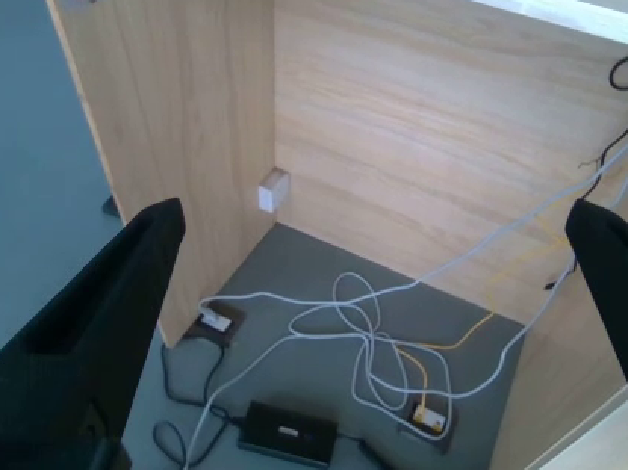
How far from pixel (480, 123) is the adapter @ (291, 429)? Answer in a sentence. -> My estimate is 28.1 in.
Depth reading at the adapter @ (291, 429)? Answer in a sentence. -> It's about 40.6 in away.
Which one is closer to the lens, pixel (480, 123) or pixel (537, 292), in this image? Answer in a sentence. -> Pretty sure it's pixel (480, 123).
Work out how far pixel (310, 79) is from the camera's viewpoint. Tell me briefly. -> Around 40.8 in.
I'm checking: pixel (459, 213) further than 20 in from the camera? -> yes
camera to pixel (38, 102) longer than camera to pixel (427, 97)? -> yes
